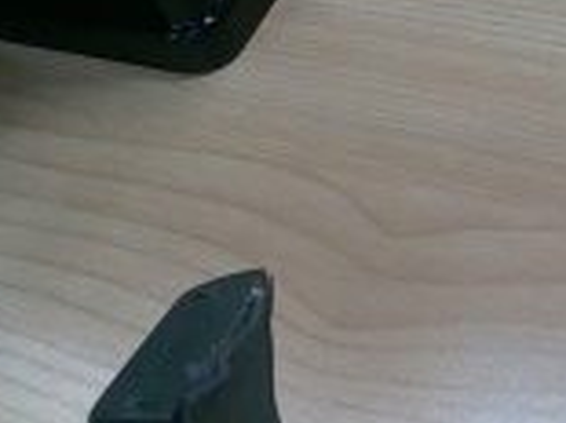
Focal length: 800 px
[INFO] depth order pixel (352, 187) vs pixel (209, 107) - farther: pixel (209, 107)
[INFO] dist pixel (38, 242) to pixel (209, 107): 56 mm
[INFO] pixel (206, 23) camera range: 226 mm
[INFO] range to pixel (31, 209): 220 mm
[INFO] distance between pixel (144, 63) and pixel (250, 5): 34 mm
